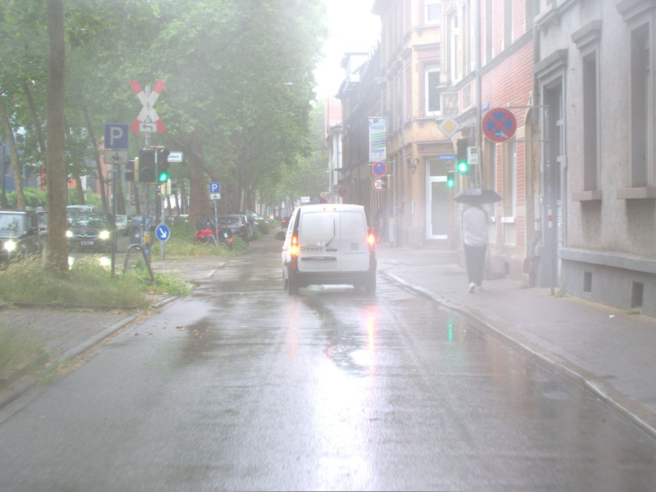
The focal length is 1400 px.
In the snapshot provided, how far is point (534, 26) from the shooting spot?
2754 centimetres

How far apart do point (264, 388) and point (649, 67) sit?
8.72 meters

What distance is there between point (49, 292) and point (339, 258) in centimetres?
768

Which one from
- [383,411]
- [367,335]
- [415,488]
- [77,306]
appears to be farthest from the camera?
[367,335]

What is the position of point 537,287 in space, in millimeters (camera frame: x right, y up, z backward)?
(3802, -745, -25475)

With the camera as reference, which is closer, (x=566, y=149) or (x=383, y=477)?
(x=383, y=477)

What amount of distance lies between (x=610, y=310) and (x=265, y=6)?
41672 mm

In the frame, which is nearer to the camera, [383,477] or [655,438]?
[383,477]

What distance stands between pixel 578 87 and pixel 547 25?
266 cm

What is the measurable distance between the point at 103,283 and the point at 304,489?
1457cm

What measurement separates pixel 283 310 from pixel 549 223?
233 inches

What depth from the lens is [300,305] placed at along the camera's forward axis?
78.0 feet

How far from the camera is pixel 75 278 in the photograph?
72.6 ft

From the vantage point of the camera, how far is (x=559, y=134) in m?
22.9

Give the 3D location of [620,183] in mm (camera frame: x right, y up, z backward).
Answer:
(4151, 881, -19864)

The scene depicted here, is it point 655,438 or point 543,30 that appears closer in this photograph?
point 655,438

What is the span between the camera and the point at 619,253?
19.9 m

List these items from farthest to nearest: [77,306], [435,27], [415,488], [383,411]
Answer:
[435,27] > [77,306] > [383,411] > [415,488]

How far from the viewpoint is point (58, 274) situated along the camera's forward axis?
21.5m

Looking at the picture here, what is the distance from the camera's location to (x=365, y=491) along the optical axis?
26.1ft

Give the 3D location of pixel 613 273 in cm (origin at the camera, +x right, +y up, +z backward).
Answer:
(414, -39, -2035)

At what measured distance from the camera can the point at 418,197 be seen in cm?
5518

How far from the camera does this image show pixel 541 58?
2651cm
